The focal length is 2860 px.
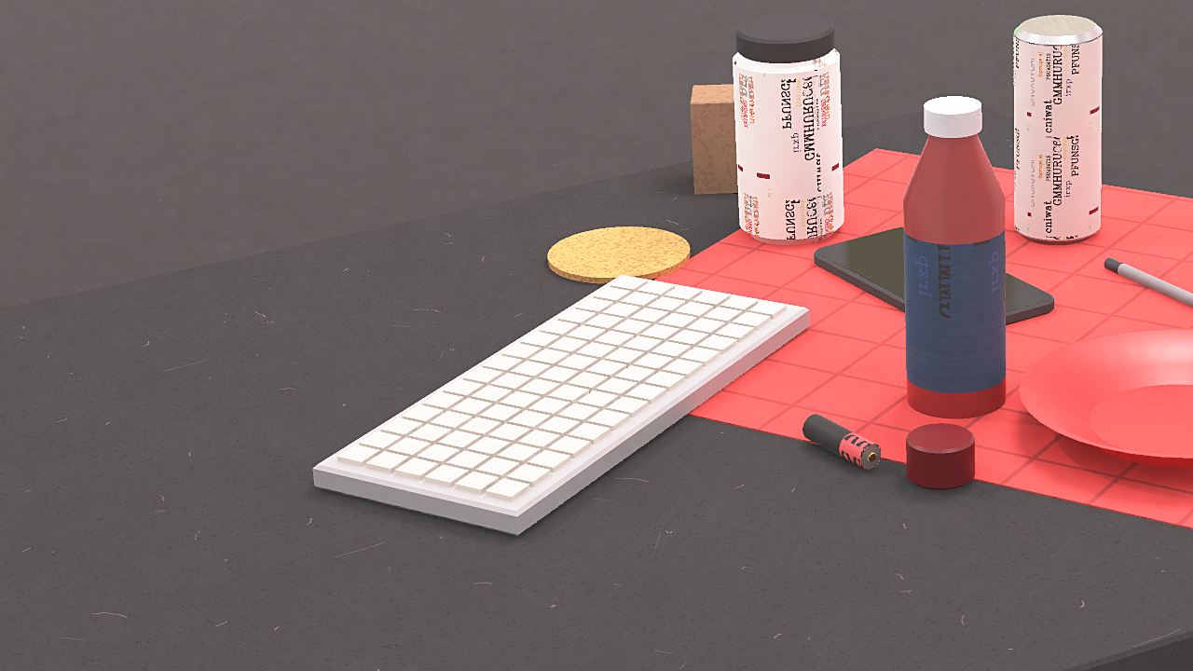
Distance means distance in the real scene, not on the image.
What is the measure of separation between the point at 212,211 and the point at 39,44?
1.130m

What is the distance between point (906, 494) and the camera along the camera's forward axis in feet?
4.776

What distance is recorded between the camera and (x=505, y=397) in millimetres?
1560

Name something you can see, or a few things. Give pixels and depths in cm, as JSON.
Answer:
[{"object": "jar", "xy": [788, 129], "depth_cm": 175.6}, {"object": "bottle", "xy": [954, 268], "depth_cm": 150.2}]

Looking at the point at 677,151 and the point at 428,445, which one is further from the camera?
the point at 677,151

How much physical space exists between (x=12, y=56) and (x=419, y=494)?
166.27 inches

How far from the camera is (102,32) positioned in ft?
18.466

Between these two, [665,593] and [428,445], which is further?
[428,445]

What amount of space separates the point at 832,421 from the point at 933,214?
0.397 ft

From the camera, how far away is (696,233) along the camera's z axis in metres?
1.824

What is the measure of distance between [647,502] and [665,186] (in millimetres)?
482

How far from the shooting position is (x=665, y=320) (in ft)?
5.395

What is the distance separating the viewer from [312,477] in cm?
151.7

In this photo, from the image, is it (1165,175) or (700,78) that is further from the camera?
(700,78)

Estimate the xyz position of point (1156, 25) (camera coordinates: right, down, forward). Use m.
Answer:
(1.027, -0.569, 5.249)

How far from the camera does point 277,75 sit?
5.290 m

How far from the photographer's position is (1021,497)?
4.740 feet

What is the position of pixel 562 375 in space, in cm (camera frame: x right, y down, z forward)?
(-1.9, 2.2, 157.9)
